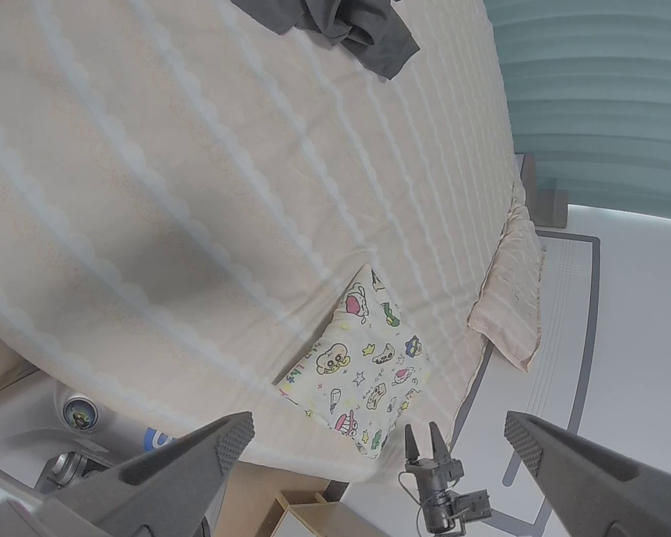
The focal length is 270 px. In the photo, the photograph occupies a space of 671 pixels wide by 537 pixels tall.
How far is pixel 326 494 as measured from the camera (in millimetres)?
1000

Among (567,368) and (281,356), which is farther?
(567,368)

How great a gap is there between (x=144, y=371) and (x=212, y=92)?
256 mm

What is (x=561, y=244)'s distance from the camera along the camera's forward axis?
1.155 meters

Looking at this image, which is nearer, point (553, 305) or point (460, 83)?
point (460, 83)

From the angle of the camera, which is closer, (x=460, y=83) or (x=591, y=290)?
(x=460, y=83)

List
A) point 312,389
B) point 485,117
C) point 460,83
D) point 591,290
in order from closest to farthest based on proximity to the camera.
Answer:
point 312,389
point 460,83
point 485,117
point 591,290

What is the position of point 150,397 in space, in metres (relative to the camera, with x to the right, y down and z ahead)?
(-0.175, 0.114, 0.211)

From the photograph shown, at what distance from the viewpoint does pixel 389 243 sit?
43.0cm

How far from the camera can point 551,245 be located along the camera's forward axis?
117.9 cm

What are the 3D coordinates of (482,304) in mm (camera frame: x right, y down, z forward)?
(484, 117, 798)

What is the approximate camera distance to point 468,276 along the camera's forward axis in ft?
2.357

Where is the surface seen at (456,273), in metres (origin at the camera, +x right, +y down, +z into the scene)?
(0.313, 0.011, 0.652)

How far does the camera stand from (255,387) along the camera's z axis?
28.8 cm

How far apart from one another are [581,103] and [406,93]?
4.183ft

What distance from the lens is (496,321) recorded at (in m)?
0.800

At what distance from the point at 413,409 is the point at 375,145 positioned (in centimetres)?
58.4

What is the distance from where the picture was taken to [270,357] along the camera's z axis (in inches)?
11.78

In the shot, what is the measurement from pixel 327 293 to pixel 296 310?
0.050 m

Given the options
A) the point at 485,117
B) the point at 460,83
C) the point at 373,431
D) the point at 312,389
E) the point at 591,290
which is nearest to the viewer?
the point at 312,389

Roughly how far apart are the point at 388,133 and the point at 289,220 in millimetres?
227

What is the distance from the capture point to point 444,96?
0.511 m

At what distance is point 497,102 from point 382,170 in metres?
0.846
